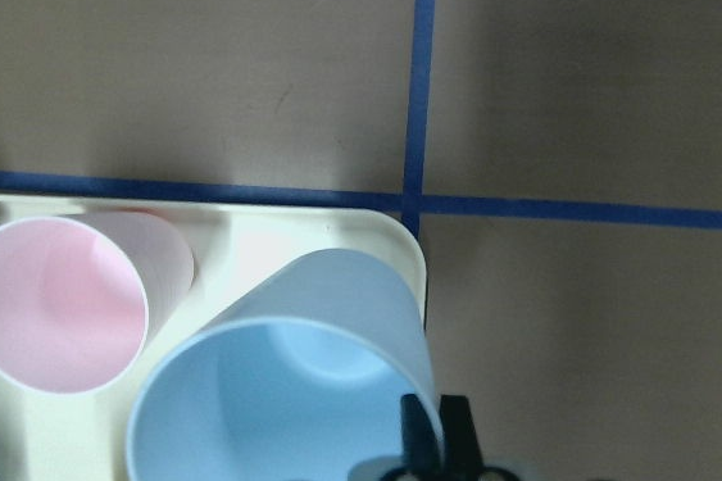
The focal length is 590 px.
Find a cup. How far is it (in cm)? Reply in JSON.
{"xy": [278, 396], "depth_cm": 20.1}
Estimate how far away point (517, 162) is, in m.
0.309
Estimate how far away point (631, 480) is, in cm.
33.7
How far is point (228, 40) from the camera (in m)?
0.301
